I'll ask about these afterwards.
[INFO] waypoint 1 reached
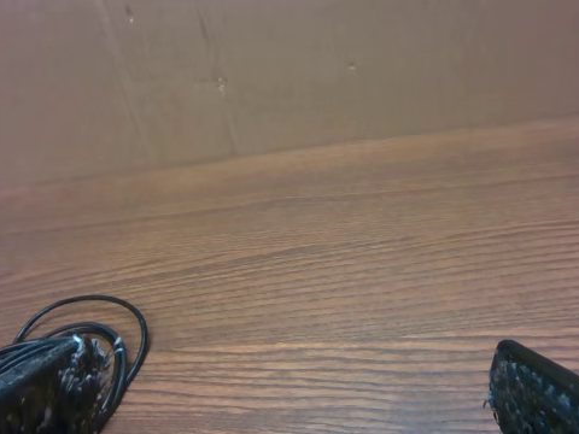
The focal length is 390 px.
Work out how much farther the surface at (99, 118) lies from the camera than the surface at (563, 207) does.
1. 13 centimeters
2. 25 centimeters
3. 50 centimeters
2. 25 centimeters
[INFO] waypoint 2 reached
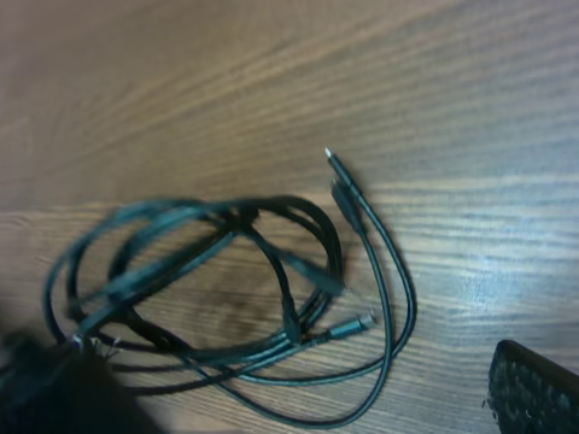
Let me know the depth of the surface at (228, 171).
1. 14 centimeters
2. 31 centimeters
2. 31 centimeters
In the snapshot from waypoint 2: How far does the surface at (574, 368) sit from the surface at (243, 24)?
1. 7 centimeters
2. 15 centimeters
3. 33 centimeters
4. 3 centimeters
3. 33 centimeters
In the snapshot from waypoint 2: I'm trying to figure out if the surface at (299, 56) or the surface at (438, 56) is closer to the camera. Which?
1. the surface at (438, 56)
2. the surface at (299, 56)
1. the surface at (438, 56)
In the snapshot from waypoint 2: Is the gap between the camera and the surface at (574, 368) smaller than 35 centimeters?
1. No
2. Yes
2. Yes
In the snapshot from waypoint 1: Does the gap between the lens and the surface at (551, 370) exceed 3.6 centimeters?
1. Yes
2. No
1. Yes
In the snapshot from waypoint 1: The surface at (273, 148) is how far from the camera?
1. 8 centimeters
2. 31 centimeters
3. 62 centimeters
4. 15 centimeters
3. 62 centimeters
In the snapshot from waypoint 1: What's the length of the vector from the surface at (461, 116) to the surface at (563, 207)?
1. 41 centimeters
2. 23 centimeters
2. 23 centimeters
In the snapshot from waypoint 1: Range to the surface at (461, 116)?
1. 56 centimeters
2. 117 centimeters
1. 56 centimeters
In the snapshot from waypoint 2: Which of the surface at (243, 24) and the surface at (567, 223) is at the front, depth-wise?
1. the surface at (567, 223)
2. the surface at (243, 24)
1. the surface at (567, 223)
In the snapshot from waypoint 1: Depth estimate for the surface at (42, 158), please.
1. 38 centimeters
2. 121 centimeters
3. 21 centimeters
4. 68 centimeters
4. 68 centimeters
